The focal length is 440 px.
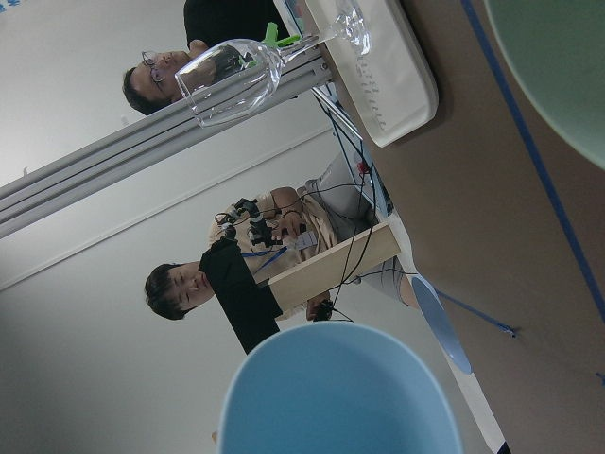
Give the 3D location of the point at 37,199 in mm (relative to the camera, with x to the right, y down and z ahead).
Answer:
(-377, -43, 622)

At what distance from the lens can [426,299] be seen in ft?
2.92

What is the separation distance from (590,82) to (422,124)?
0.24 metres

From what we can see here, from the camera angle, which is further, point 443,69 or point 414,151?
point 414,151

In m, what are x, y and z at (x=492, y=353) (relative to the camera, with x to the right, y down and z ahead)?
(0.246, 0.161, 0.571)

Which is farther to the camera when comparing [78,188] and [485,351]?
[78,188]

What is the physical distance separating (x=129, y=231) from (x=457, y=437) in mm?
2609

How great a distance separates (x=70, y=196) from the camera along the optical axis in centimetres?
63.4

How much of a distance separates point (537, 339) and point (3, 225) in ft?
2.26

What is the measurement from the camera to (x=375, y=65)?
0.47 m

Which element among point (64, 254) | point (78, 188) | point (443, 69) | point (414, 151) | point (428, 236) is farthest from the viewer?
point (64, 254)

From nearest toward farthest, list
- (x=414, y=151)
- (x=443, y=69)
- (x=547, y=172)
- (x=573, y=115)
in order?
(x=573, y=115)
(x=547, y=172)
(x=443, y=69)
(x=414, y=151)

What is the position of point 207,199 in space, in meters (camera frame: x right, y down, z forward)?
(-0.557, -0.177, 2.565)

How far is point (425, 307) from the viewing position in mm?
900

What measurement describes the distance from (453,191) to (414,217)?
173mm

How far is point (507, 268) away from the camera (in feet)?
1.33

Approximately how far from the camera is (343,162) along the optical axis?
1489mm

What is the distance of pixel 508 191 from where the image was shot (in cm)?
33.9

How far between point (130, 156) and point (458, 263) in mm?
473

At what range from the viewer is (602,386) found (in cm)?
34.1

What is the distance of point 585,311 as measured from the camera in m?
0.32

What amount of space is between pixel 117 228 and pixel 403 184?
7.511 ft

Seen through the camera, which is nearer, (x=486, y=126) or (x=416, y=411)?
(x=416, y=411)
